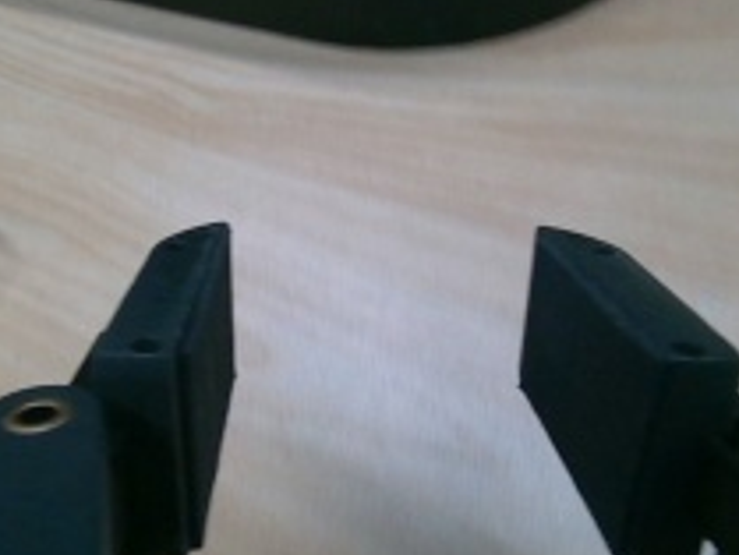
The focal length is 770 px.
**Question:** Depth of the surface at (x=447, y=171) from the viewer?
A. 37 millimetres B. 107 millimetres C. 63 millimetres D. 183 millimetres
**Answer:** D.

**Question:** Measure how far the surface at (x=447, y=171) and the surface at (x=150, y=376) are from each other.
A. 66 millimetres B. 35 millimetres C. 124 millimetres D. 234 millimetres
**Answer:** C.

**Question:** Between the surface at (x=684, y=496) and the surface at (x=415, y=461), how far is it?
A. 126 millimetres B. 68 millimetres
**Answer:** B.

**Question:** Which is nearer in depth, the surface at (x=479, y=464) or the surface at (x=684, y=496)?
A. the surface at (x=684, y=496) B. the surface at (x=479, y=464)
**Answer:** A.

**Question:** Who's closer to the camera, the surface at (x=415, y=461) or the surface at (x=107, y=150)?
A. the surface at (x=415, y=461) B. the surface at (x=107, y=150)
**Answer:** A.

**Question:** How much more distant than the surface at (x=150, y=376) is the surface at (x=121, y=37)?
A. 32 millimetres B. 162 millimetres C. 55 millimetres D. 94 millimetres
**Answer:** B.

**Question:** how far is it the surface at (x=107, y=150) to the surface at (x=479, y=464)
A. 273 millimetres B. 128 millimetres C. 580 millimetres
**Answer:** B.

